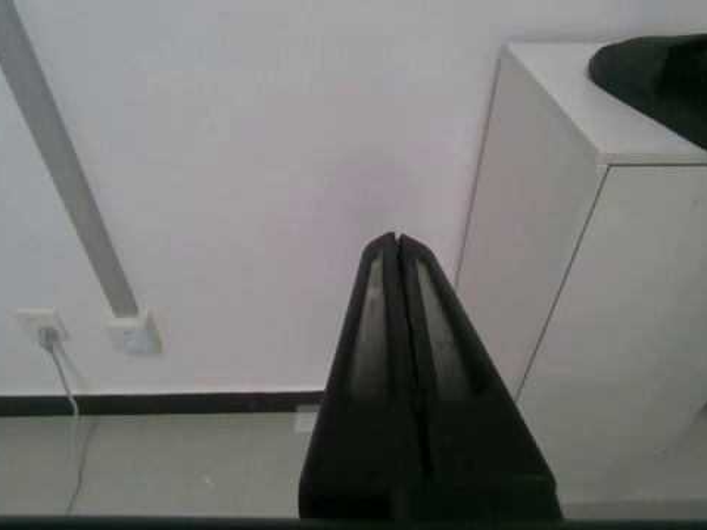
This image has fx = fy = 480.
Q: Figure out whether the surface at [24, 136] or the surface at [28, 352] is nearer the camera.
A: the surface at [24, 136]
Q: Depth to the surface at [670, 44], please. Round it. Say it as you would aloud.
A: forty-two centimetres
Q: What's the camera's distance to the surface at [402, 175]? Round it. Say it as you would aloud.
A: seventy-three centimetres
Q: distance from camera to the surface at [489, 326]? Round it. Say it as you would aloud.
A: sixty-nine centimetres
Q: Can you measure the surface at [489, 326] to the surface at [227, 62]? Round it. Say it as you would aloud.
A: fifty-one centimetres
